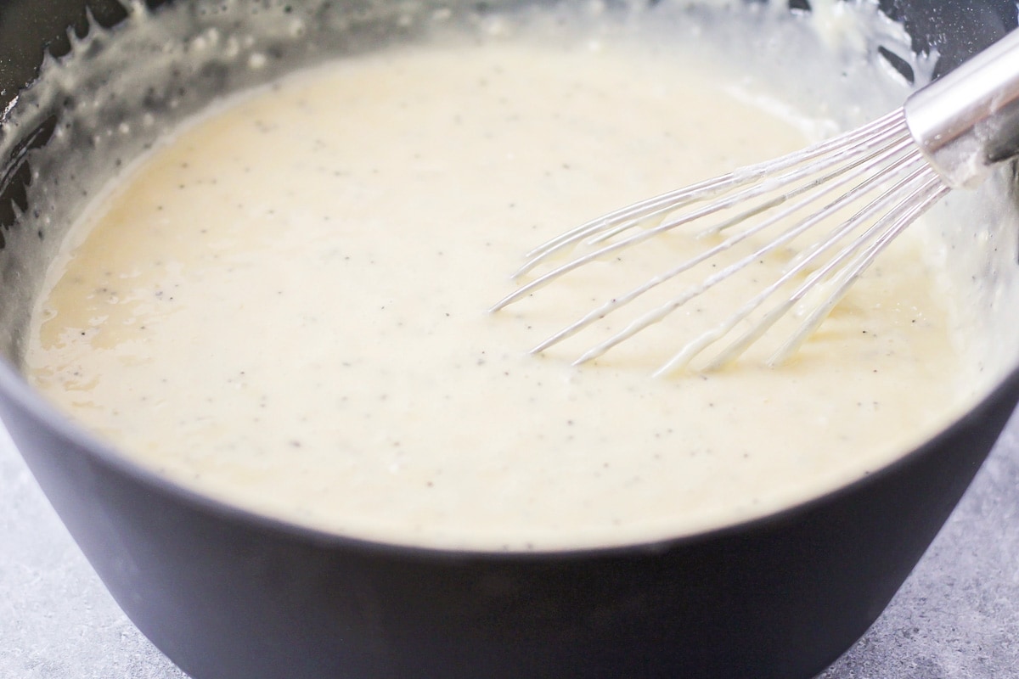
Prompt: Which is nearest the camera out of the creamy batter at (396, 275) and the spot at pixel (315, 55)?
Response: the creamy batter at (396, 275)

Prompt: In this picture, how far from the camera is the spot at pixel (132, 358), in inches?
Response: around 16.4 in

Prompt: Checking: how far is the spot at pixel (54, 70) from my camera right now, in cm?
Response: around 46.4 cm

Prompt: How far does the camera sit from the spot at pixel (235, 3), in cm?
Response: around 51.1 cm

